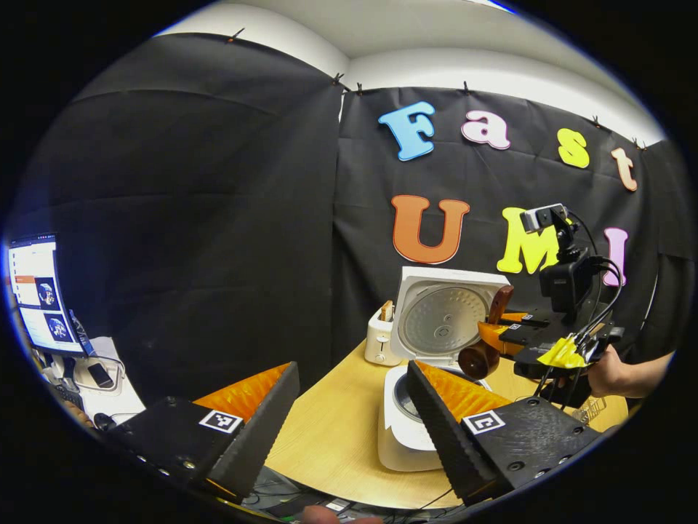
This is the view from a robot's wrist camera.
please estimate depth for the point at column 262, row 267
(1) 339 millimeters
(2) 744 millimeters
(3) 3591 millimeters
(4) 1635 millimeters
2
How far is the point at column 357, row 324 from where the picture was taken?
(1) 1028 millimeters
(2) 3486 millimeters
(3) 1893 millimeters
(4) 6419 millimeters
1
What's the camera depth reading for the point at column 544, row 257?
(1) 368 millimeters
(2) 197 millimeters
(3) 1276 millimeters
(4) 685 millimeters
4
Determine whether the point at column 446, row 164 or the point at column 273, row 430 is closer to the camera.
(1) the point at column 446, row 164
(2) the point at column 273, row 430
2
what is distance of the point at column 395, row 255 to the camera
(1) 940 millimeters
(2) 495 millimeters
1
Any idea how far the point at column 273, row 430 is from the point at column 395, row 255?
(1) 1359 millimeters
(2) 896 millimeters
2
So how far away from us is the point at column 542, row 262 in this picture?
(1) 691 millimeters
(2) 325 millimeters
1
